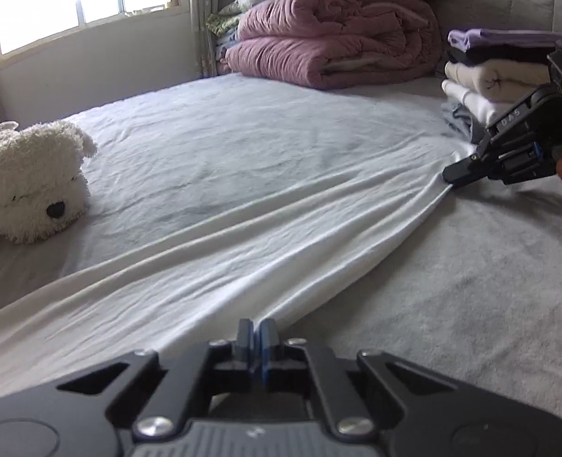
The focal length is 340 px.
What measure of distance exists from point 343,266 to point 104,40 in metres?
2.378

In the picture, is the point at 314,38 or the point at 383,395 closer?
the point at 383,395

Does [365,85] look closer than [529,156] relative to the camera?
No

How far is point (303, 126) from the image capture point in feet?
1.651

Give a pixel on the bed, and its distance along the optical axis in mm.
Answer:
(489, 289), 183 mm

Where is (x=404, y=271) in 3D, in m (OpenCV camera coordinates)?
(0.079, 0.027, 0.207)

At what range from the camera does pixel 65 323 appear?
17.4cm

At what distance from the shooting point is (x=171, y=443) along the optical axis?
0.053 m

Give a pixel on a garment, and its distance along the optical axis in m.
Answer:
(221, 259), 0.233 m

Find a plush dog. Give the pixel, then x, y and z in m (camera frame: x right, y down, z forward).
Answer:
[17,189], at (-0.253, -0.042, 0.258)

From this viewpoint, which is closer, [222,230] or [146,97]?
[222,230]

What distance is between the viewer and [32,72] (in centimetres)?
167.0

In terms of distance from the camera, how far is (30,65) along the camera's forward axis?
1.639 m

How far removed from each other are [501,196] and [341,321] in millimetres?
228

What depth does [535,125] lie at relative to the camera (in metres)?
0.226

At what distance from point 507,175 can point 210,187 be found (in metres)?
0.300

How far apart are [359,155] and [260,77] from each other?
0.811 metres

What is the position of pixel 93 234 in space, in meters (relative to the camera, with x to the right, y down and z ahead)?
(-0.170, 0.004, 0.278)

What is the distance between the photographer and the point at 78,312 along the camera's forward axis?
182 mm

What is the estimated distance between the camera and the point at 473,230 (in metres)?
0.238
